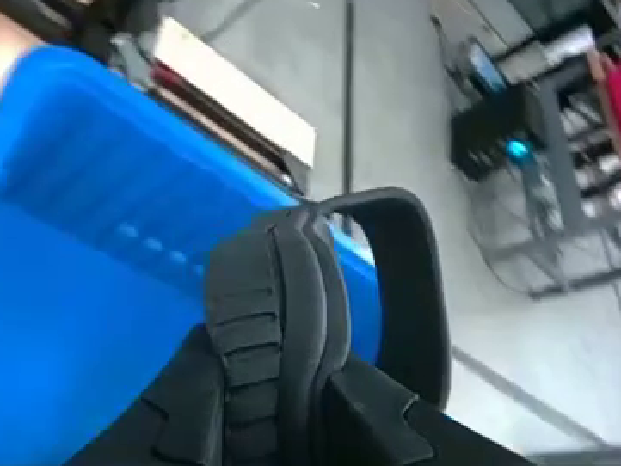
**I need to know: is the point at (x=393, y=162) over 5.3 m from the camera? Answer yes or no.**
No.

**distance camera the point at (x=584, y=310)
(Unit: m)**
4.54 m.

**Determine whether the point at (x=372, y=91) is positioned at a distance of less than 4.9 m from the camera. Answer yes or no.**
Yes.

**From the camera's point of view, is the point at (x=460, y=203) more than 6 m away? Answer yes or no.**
No.

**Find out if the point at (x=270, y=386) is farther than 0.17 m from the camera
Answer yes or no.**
No.

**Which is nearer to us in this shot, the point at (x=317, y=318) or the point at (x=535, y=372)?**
The point at (x=317, y=318).

